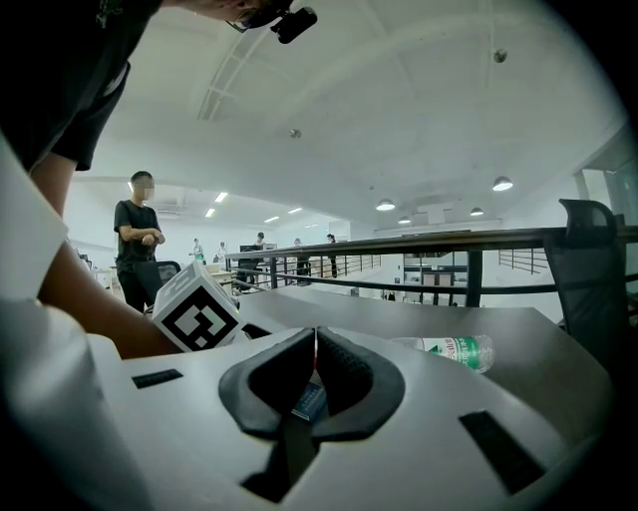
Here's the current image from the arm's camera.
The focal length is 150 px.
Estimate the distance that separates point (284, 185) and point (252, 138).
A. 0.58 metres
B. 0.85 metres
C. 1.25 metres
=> C
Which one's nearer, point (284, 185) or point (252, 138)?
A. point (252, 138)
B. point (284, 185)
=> A
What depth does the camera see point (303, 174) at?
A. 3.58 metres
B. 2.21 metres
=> A
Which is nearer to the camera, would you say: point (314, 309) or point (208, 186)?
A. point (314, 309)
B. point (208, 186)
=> A
